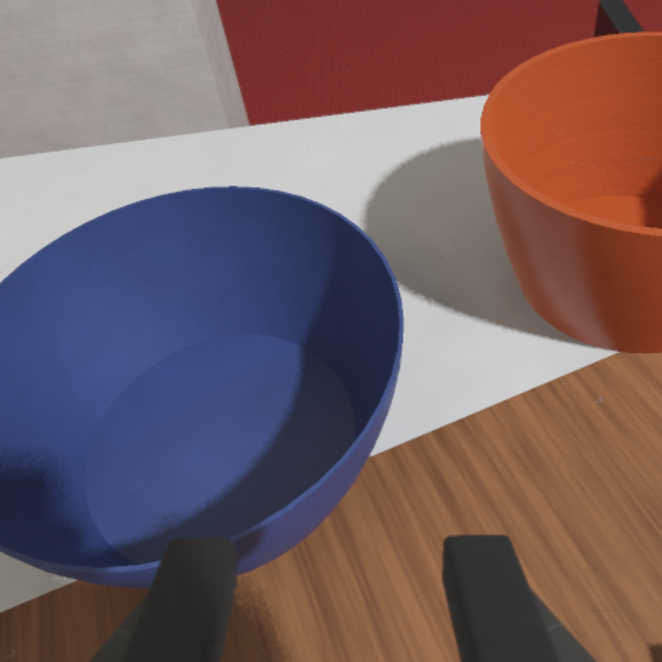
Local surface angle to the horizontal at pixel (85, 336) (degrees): 69 degrees
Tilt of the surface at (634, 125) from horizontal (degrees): 77 degrees
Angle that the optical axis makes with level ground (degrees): 49 degrees
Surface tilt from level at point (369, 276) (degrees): 77 degrees
